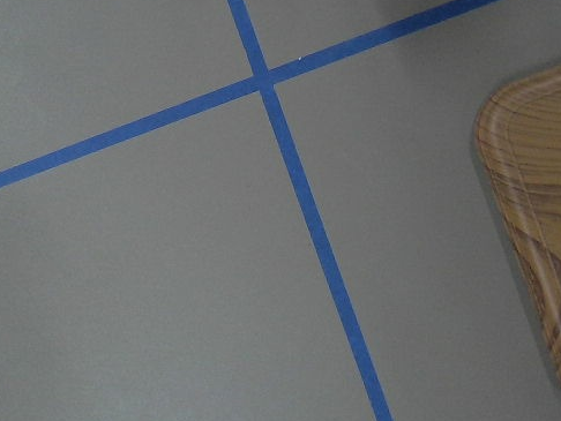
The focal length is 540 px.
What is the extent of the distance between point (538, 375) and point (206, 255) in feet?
0.738

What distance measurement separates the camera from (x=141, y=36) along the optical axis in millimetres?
341

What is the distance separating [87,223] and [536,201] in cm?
28.4

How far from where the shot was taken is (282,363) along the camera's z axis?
0.357 meters

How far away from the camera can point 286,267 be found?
0.352 metres

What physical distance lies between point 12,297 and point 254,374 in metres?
0.174

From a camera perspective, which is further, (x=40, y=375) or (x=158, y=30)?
(x=40, y=375)

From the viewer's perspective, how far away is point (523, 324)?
350mm

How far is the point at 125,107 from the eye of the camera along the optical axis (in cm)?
34.6

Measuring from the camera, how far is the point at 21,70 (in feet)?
1.136

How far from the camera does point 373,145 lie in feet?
1.127

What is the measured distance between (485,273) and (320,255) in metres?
0.104

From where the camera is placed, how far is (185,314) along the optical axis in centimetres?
35.7

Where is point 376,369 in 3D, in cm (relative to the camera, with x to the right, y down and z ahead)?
(6.2, 10.3, 35.7)

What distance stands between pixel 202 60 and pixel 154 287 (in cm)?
15.4

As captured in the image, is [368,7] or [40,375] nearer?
[368,7]

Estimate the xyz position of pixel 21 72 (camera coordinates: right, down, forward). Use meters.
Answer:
(-0.173, -0.093, 0.346)

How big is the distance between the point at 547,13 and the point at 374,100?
116mm

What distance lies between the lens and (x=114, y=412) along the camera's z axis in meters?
0.365

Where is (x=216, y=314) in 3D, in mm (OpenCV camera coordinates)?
(-43, 69, 356)
